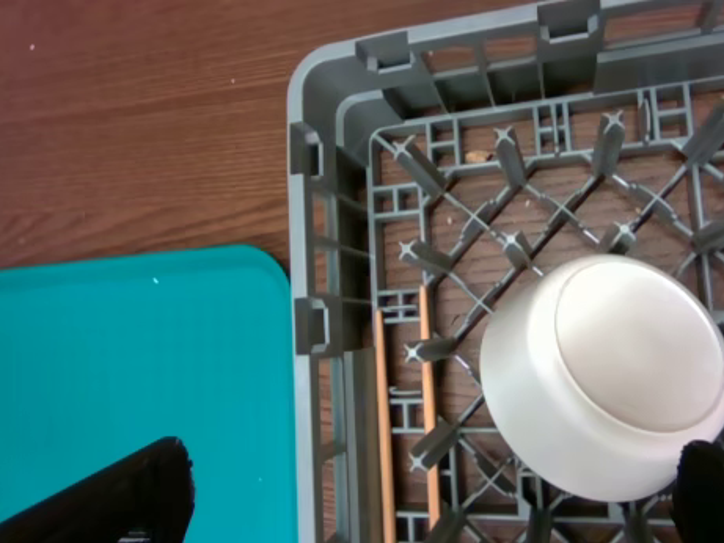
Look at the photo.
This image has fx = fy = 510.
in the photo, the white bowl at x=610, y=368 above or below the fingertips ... Above.
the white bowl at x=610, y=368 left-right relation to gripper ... Right.
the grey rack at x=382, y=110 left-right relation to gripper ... Left.
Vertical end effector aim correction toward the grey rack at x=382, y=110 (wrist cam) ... Up.
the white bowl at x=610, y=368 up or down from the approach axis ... Down.
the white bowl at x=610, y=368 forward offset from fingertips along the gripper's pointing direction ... 10.7 cm.
